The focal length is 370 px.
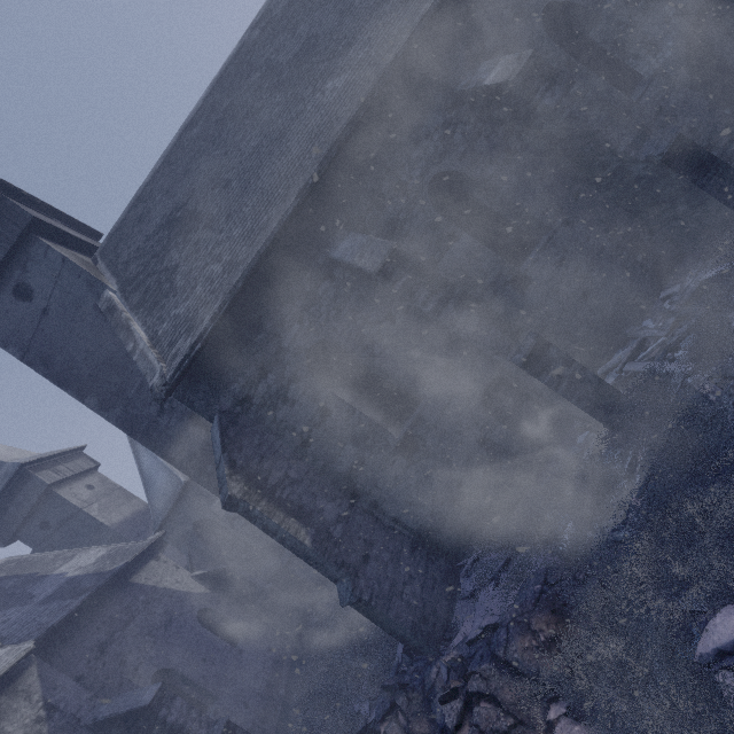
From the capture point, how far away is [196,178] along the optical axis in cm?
999

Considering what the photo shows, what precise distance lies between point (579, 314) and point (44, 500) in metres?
24.7

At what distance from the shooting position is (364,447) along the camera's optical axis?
7613 mm

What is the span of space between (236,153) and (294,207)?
389 cm

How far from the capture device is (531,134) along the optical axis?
738 centimetres

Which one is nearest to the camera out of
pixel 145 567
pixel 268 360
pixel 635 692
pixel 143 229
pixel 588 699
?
pixel 635 692

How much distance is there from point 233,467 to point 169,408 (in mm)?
4369

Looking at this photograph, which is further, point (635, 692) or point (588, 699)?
point (588, 699)

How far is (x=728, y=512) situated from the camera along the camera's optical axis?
3.72m

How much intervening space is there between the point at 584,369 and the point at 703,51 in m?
7.28

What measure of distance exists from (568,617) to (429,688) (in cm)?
273

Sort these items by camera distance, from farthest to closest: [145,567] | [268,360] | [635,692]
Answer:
[145,567], [268,360], [635,692]

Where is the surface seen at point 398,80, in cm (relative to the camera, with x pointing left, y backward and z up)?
(-65, -762, 594)

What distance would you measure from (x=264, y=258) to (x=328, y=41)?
6180 mm

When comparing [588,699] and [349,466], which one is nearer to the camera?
[588,699]

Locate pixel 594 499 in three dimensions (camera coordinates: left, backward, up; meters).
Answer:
(-3.29, -5.30, -1.91)

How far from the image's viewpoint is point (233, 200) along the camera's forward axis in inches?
340

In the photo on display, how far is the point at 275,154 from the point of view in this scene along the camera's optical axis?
27.6 ft

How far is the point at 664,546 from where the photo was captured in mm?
4207

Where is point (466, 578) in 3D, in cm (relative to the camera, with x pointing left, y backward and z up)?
(-195, -722, -416)

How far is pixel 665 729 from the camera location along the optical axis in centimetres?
318

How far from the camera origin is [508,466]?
7656 mm

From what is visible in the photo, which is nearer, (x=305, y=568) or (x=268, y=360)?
(x=268, y=360)
